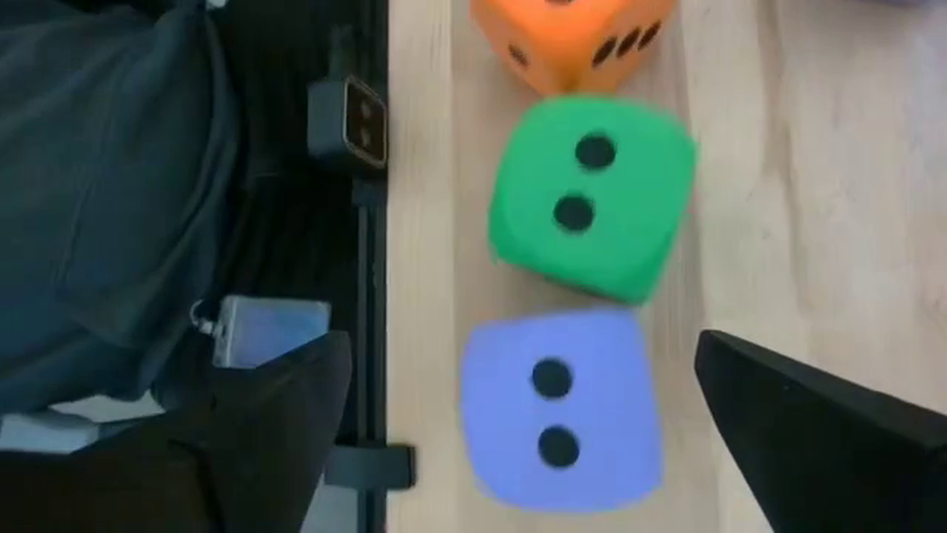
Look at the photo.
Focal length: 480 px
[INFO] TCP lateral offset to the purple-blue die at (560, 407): 2.2 cm right
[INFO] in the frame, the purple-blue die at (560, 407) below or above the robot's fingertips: below
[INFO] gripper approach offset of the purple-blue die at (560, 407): 5.9 cm
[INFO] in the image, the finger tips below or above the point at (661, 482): above
